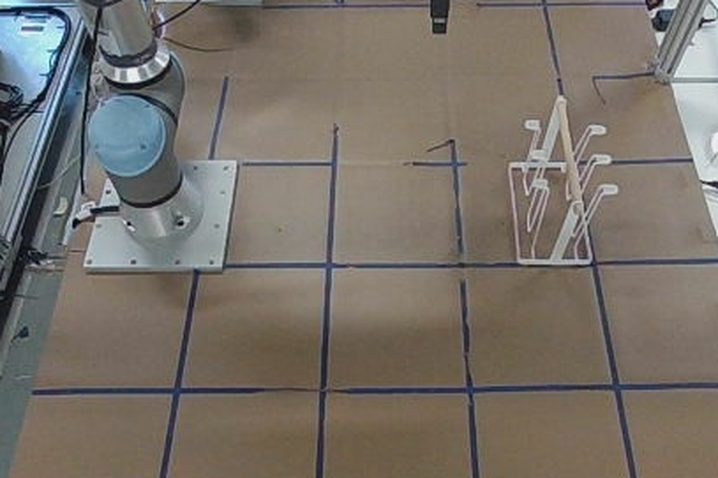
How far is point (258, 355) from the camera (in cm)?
109.3
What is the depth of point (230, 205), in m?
1.238
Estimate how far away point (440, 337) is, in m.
1.110
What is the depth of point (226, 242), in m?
1.201
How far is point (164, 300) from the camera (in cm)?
114.9
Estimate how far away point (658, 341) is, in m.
1.097
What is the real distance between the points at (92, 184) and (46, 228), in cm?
111.3
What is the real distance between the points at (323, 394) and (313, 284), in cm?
20.7
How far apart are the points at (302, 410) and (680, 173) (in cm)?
85.5
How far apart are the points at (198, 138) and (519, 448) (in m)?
0.880
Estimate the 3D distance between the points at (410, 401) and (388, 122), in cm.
61.1
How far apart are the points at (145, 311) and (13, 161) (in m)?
1.407
